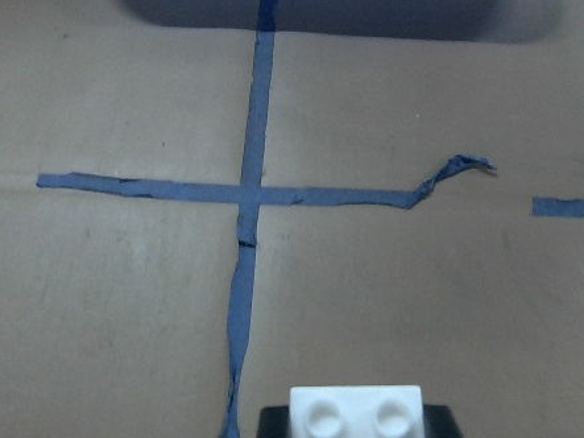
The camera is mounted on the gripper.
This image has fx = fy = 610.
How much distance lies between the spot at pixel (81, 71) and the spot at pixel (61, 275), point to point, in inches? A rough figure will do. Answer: Approximately 5 in.
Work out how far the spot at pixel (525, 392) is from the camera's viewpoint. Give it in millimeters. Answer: Approximately 249 mm.
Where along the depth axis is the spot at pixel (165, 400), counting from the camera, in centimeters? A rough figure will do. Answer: Approximately 25 cm.
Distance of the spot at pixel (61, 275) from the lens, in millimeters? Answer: Approximately 275 mm.
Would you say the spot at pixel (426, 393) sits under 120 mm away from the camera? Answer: No.
